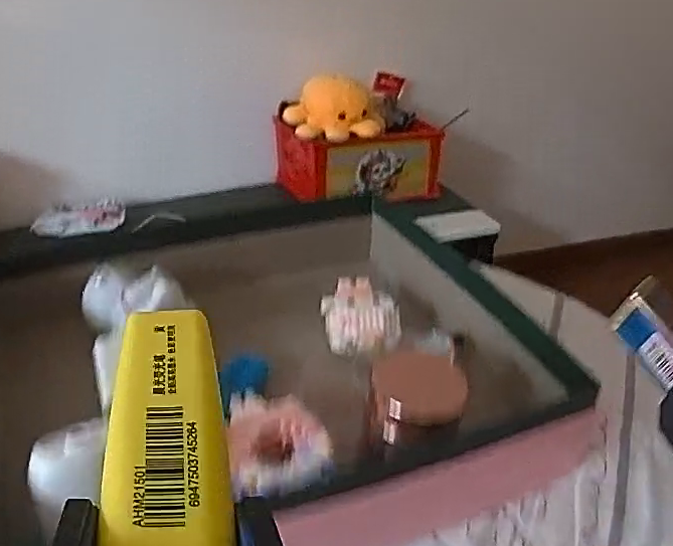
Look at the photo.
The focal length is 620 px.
Pick the nearer of point (34, 69) and point (149, 263).
Answer:
point (149, 263)
Depth to point (258, 38), please.
Answer:
about 4.2 feet
Calculate the distance from point (638, 103) to point (605, 222).
Answer:
about 1.4 feet
Of the two, point (527, 219) and point (154, 200), which one is farther back?
Answer:
point (527, 219)
Depth estimate for point (638, 103), please.
Answer:
about 6.2 feet
